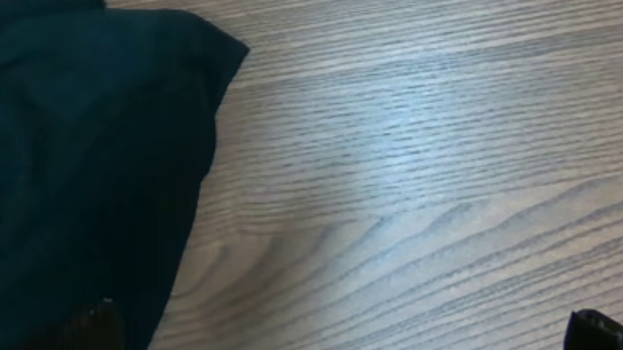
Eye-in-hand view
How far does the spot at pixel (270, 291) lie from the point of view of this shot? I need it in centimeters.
Roughly 31.5 cm from the viewpoint.
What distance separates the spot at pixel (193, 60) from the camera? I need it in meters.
That's 0.295 m.
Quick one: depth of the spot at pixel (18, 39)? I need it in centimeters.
Roughly 29.5 cm.
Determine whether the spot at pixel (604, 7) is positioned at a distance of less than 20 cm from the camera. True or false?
False
